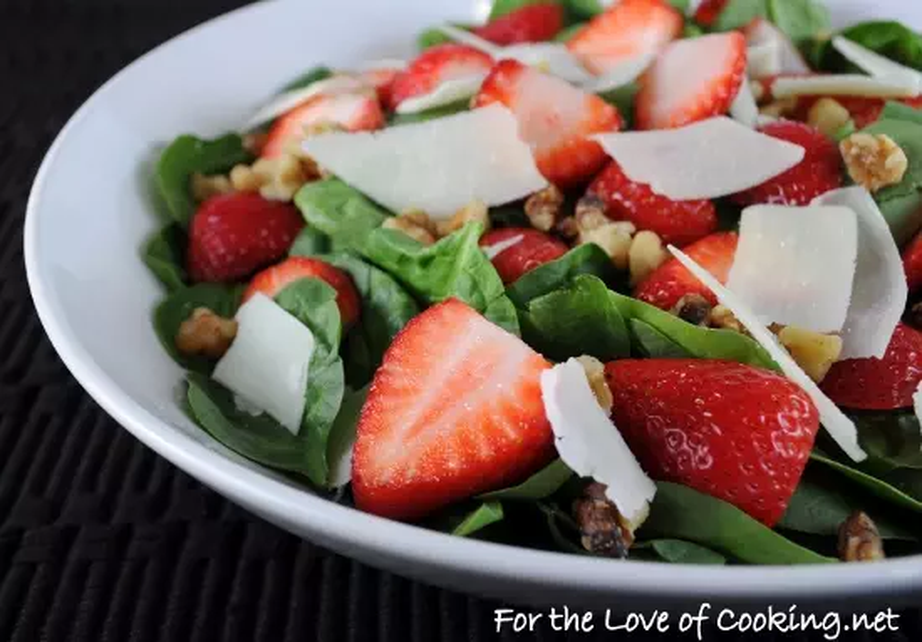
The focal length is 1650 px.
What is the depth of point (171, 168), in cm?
36.6
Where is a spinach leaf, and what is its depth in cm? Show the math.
Position in the image: (719, 528)
Edge pixels: (652, 505), (833, 560)
Apparent size = sqrt((833 - 652)^2 + (560 - 505)^2) = 189 px
Actual size ≈ 3.0 cm
Distance = focal length * actual size / apparent size = 1650 * 3.0 / 189 = 26.2 cm
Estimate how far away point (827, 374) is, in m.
0.295
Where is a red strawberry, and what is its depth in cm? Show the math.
Position in the image: (450, 416)
Edge pixels: (374, 512), (512, 336)
Apparent size = sqrt((512 - 374)^2 + (512 - 336)^2) = 224 px
Actual size ≈ 3.7 cm
Distance = focal length * actual size / apparent size = 1650 * 3.7 / 224 = 27.3 cm
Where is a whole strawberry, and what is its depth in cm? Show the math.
Position in the image: (716, 428)
Edge pixels: (609, 384), (805, 465)
Apparent size = sqrt((805 - 609)^2 + (465 - 384)^2) = 212 px
Actual size ≈ 3.4 cm
Distance = focal length * actual size / apparent size = 1650 * 3.4 / 212 = 26.5 cm
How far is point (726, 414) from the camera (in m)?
0.266
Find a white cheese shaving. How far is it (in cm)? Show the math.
Position in the image: (435, 161)
Edge pixels: (305, 153), (533, 161)
Apparent size = sqrt((533 - 305)^2 + (161 - 153)^2) = 228 px
Actual size ≈ 4.8 cm
Distance = focal length * actual size / apparent size = 1650 * 4.8 / 228 = 34.7 cm
